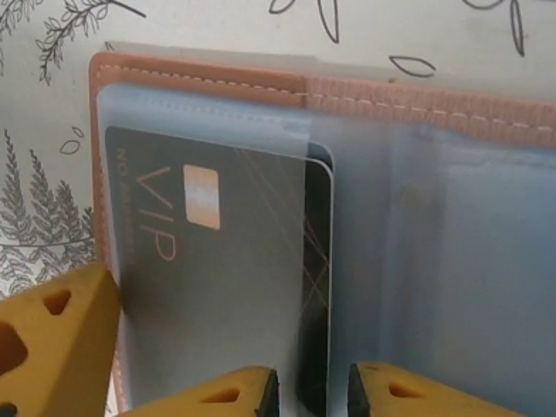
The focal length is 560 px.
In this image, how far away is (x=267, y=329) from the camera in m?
0.11

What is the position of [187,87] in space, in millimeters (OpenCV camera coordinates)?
(-18, -24, 111)

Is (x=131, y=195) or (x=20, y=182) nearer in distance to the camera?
(x=131, y=195)

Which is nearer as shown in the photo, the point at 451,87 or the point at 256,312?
the point at 451,87

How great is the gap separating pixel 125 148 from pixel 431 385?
0.08 m

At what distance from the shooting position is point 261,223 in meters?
0.10

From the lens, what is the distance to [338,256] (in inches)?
3.85

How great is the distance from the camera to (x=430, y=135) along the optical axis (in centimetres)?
8.5

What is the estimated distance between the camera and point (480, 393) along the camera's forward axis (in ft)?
0.30

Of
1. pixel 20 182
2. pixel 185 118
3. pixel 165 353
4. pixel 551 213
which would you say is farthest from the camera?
pixel 20 182

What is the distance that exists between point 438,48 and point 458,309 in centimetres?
4.2

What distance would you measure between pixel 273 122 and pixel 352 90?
1.6 centimetres

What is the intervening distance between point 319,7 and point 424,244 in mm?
43

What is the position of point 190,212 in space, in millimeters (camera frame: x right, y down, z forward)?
(-17, 1, 112)

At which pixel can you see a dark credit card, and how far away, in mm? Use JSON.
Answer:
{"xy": [212, 261], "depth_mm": 113}

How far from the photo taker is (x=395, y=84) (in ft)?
0.28

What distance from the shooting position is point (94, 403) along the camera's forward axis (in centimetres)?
11.2

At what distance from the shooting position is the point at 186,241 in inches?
4.53
